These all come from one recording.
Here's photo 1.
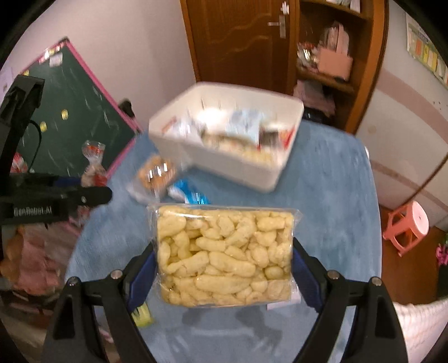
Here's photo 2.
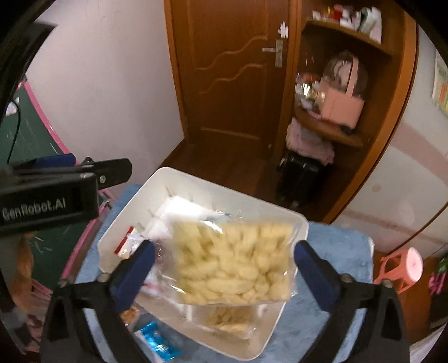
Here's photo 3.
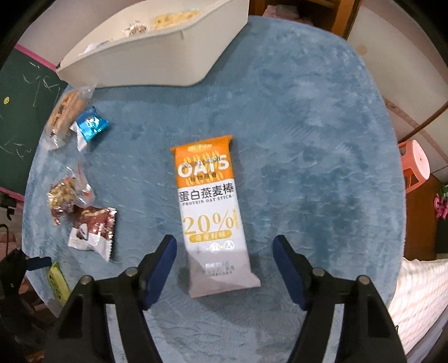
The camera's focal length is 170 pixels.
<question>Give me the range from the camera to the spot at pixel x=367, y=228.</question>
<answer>11.8 centimetres, roughly.</answer>
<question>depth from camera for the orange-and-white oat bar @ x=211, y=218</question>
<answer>Somewhere near 11.5 centimetres.</answer>
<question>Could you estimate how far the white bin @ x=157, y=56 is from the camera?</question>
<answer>The camera is 11.7 centimetres from the white bin @ x=157, y=56.</answer>
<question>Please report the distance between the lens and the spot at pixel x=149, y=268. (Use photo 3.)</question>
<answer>7.5 centimetres.</answer>
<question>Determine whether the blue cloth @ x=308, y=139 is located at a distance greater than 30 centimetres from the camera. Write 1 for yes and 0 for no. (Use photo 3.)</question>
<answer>0</answer>
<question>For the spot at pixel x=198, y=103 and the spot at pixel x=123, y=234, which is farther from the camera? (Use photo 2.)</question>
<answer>The spot at pixel x=198, y=103 lies farther out.</answer>
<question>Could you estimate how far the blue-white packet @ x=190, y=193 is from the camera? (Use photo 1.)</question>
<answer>About 31.0 centimetres from the camera.</answer>
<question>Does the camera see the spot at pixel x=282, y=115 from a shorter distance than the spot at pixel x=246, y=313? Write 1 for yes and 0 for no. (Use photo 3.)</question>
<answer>0</answer>
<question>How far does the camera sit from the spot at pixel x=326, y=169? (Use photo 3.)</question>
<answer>Close to 13.3 centimetres.</answer>
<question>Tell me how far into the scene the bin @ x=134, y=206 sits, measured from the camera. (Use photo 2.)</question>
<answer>Approximately 30.8 centimetres.</answer>
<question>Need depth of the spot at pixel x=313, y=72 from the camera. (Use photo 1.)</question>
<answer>It's about 61.6 centimetres away.</answer>
